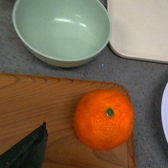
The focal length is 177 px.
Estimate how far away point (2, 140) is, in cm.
21.2
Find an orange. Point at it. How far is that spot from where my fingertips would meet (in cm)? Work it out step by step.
Where the fingertips would meet: pixel (120, 132), depth ≈ 10.2 cm
Orange: pixel (104, 119), depth ≈ 18.2 cm
Ahead = object depth - fingertip depth = 18.2 - 10.2 = 8.0 cm
Right of the fingertips ≈ -0.9 cm
Down from the fingertips ≈ 0.2 cm
Total distance = √(ahead² + right² + down²) = √(8.0² + (-0.9)² + 0.2²) = 8.1 cm
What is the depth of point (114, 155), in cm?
23.9
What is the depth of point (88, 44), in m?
0.29
